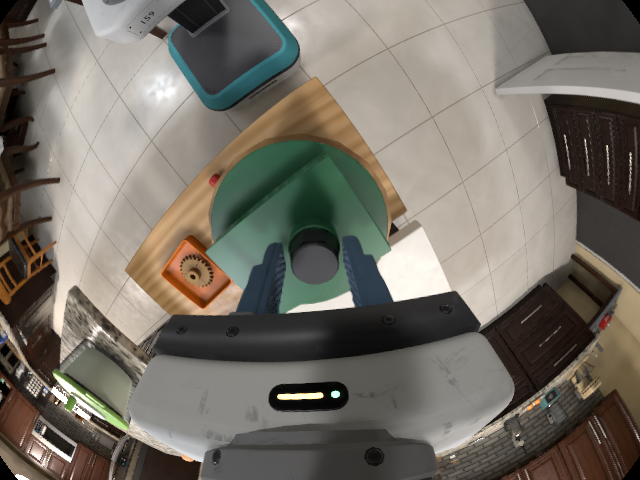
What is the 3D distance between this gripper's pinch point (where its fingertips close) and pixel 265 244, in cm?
4.4

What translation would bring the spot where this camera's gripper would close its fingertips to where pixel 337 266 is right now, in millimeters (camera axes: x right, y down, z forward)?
(16, 9, -15)

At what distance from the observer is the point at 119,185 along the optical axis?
1.042m

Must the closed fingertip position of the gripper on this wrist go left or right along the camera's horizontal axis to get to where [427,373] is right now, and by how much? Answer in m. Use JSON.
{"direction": "right", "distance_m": 0.032}

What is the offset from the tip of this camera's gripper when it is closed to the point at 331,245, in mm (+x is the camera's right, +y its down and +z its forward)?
(12, -5, -15)

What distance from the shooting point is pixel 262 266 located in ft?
0.425

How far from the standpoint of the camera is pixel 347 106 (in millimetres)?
963

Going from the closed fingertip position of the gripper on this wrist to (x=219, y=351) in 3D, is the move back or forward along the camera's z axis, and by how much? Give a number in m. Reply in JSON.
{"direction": "back", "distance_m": 0.103}

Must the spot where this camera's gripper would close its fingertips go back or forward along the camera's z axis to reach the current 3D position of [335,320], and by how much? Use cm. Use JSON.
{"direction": "back", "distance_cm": 9.3}

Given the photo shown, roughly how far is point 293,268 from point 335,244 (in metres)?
0.032

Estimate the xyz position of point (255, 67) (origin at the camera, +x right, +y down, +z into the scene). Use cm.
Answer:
(-23.1, -61.7, 65.1)

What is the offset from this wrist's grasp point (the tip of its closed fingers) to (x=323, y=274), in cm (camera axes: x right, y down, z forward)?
(0.7, 1.4, -1.3)

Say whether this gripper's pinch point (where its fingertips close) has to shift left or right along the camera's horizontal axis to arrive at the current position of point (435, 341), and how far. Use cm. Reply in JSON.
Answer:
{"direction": "right", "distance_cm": 3.9}

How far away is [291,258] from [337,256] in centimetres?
3.0

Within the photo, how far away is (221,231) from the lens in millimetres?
210

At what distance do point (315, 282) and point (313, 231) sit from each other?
0.034m

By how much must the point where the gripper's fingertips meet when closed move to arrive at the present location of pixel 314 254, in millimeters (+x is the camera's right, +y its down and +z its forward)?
(1, 1, -20)

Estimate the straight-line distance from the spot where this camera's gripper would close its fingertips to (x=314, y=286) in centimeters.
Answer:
5.1

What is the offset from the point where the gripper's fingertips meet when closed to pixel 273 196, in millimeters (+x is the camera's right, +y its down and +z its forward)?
(-29, -40, 2)

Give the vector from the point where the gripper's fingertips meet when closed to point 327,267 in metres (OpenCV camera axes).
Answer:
(0.009, 0.010, -0.015)
